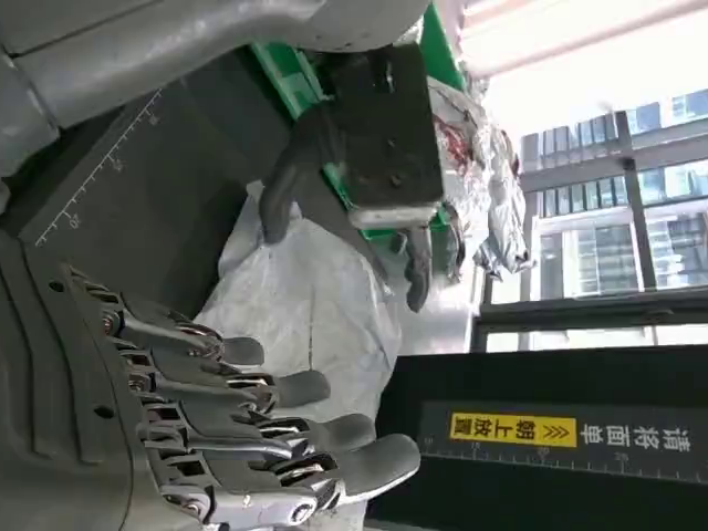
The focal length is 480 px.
The depth at the surface at x=99, y=201 is 259 mm.
A string stretched from the surface at x=462, y=116 to the surface at x=99, y=201 would measure 444 mm.
The surface at x=460, y=284 sits 908 mm from the camera.
Comparing how far the surface at x=163, y=251 and the surface at x=462, y=173 are from the camera, the nearer is the surface at x=163, y=251.
